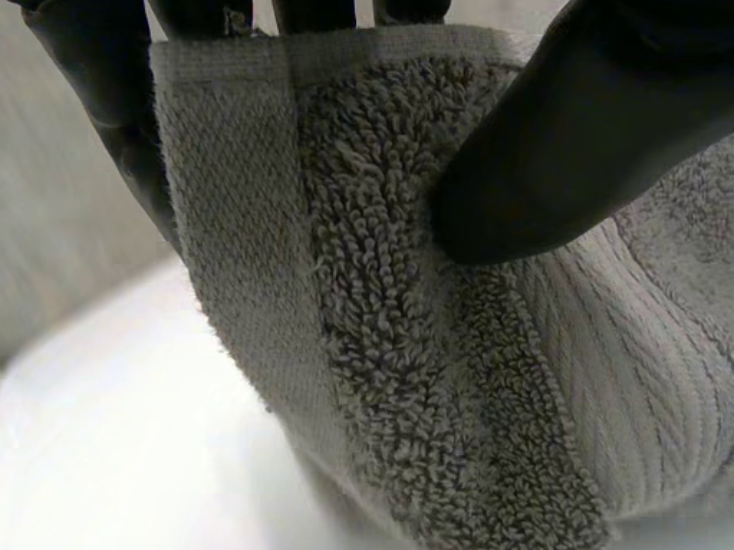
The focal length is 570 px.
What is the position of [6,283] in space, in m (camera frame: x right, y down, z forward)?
(-0.401, 0.010, 0.639)

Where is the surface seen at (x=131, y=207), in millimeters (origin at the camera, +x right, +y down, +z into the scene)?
(-271, -78, 661)

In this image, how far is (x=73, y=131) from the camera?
61.4 centimetres

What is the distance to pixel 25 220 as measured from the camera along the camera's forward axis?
62.5cm

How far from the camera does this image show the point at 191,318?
23.01 inches

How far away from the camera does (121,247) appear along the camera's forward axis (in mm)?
672

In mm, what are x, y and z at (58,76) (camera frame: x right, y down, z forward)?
(-317, -204, 593)

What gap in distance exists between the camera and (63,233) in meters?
0.64

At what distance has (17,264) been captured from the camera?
63.7 cm

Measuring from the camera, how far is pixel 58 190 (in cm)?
62.7

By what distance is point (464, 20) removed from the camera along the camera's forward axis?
0.73 m

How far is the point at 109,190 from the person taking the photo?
647mm
